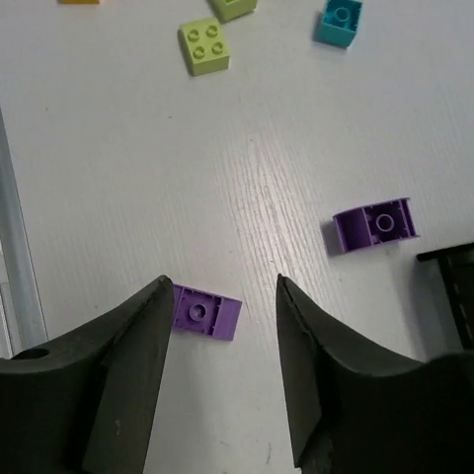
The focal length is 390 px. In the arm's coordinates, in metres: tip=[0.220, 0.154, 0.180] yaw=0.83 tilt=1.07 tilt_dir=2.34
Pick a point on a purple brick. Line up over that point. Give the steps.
Purple brick: pixel (205, 313)
Going straight down, the gripper lands at: (208, 298)
Error right in the picture ≈ -0.002 m
Error up in the picture ≈ -0.011 m
Picture right, in the arm's axes = (cos(yaw), sin(yaw)) = (cos(0.83), sin(0.83)) = (0.675, 0.738)
Picture up, in the arm's axes = (-sin(yaw), cos(yaw)) = (-0.738, 0.675)
Move = error right × picture right + error up × picture up = -0.002 × (0.675, 0.738) + (-0.011) × (-0.738, 0.675) = (0.007, -0.009) m
Goal = tip + move = (0.220, 0.154) + (0.007, -0.009) = (0.227, 0.145) m
Length of the move = √(0.007² + (-0.009)²) = 0.011 m
Lined up already (within 0.02 m)? 0.011 < 0.02, so yes
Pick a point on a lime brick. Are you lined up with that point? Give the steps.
Lime brick: pixel (205, 48)
Going straight down, the gripper lands at: (208, 298)
Error right in the picture ≈ -0.008 m
Error up in the picture ≈ 0.206 m
Picture right, in the arm's axes = (cos(yaw), sin(yaw)) = (cos(0.83), sin(0.83)) = (0.675, 0.738)
Picture up, in the arm's axes = (-sin(yaw), cos(yaw)) = (-0.738, 0.675)
Move = error right × picture right + error up × picture up = -0.008 × (0.675, 0.738) + 0.206 × (-0.738, 0.675) = (-0.157, 0.133) m
Goal = tip + move = (0.220, 0.154) + (-0.157, 0.133) = (0.063, 0.287) m
Length of the move = √((-0.157)² + 0.133²) = 0.206 m
Lined up (within 0.02 m)? 0.206 ≥ 0.02, so no
